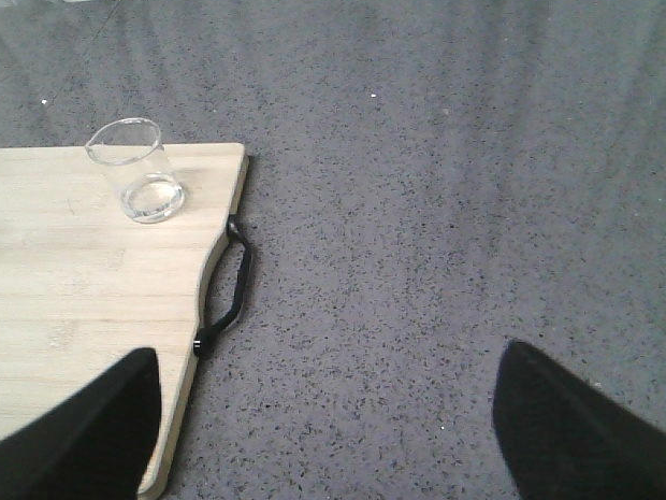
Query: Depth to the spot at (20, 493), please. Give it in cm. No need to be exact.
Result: Roughly 6 centimeters.
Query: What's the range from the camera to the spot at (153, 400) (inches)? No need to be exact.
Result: Roughly 4 inches.
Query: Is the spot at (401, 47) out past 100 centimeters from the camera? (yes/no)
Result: No.
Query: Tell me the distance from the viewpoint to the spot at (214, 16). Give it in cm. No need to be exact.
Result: Roughly 64 centimeters.
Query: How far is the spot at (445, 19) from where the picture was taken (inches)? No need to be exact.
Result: Roughly 23 inches.
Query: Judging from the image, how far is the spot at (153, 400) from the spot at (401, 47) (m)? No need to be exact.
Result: Roughly 0.53 meters.
